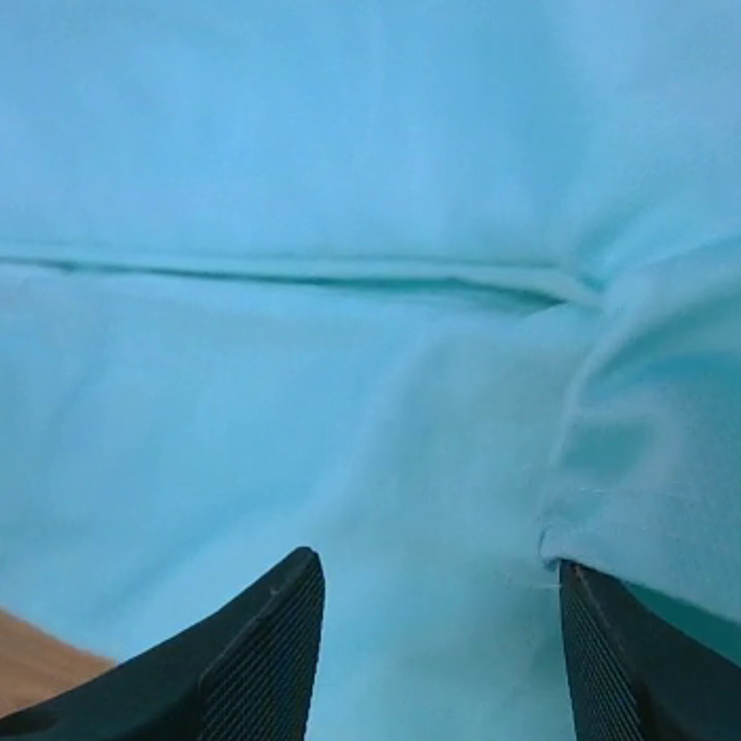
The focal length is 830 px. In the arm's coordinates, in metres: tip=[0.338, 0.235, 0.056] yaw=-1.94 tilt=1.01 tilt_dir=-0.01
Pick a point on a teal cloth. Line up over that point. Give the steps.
Teal cloth: at (706, 275)
Where the gripper would land: (516, 555)
Error right in the picture ≈ 0.046 m
Error up in the picture ≈ 0.049 m
Picture right, in the arm's axes = (cos(yaw), sin(yaw)) = (cos(-1.94), sin(-1.94)) = (-0.361, -0.933)
Picture up, in the arm's axes = (-sin(yaw), cos(yaw)) = (0.933, -0.361)
Move = error right × picture right + error up × picture up = 0.046 × (-0.361, -0.933) + 0.049 × (0.933, -0.361) = (0.029, -0.061) m
New position = tip + move = (0.338, 0.235) + (0.029, -0.061) = (0.367, 0.174) m
Length of the move = √(0.029² + (-0.061)²) = 0.068 m
Lined up before the move (within 0.02 m)? 0.068 ≥ 0.02, so no
